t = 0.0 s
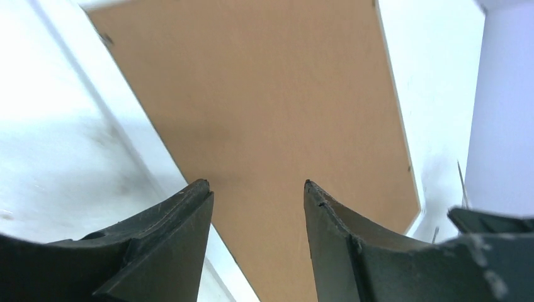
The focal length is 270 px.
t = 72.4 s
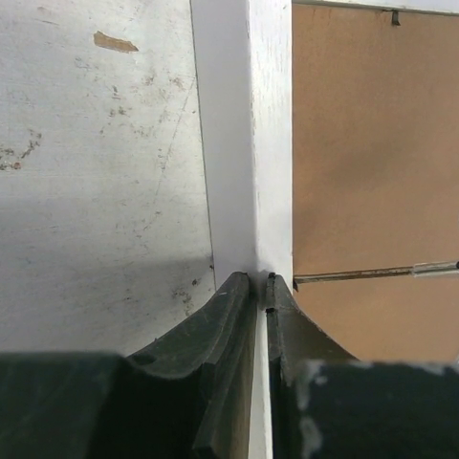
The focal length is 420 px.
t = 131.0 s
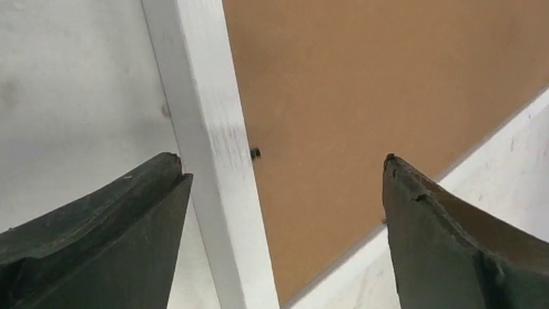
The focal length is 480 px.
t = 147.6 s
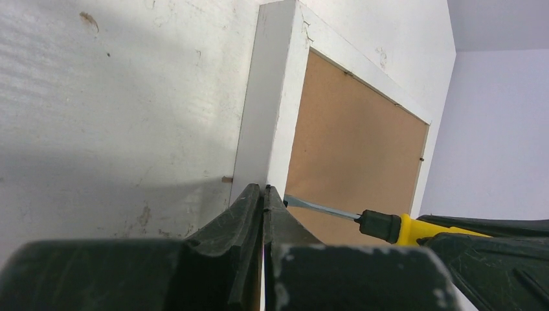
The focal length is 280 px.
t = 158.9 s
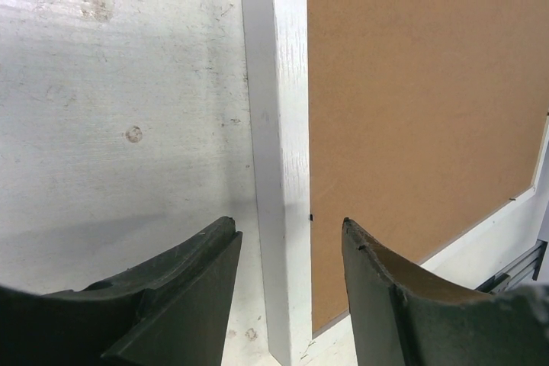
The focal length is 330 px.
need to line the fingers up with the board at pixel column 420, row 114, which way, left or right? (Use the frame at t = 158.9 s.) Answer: right
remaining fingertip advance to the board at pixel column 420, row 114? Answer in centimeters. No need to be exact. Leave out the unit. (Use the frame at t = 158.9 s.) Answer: 11
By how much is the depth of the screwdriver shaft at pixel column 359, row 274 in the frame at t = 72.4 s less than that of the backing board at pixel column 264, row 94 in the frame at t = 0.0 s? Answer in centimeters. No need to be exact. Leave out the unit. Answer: 3
